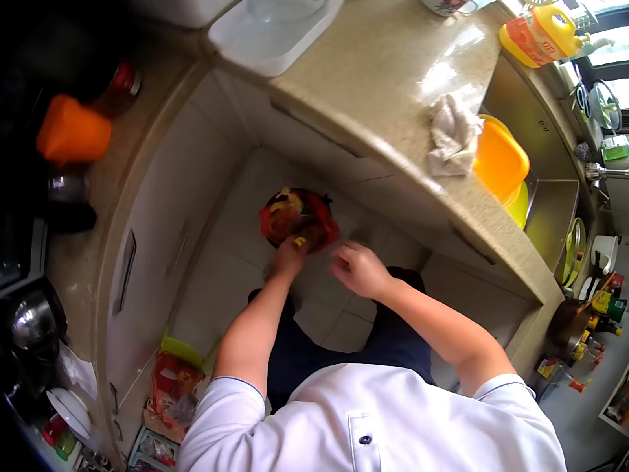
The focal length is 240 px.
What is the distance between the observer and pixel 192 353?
0.83 meters

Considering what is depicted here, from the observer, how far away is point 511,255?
1.268ft

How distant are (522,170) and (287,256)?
2.050 feet

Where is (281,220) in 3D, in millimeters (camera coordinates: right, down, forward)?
(-109, -52, 806)

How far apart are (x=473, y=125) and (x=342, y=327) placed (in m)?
1.03

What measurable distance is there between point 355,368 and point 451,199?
1.039 ft

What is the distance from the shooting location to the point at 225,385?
0.894 feet

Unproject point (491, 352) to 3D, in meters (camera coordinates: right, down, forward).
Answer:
(0.263, 0.180, 0.261)

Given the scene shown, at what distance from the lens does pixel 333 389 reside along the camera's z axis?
285 millimetres

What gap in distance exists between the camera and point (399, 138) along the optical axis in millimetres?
327

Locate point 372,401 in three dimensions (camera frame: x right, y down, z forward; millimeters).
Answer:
(67, 207, 243)

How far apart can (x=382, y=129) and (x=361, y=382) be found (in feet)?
1.21

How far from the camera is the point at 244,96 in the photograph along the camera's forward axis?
22.09 inches

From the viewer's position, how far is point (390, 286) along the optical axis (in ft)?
1.32

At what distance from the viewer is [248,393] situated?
278 mm

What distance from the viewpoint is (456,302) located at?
0.79 metres
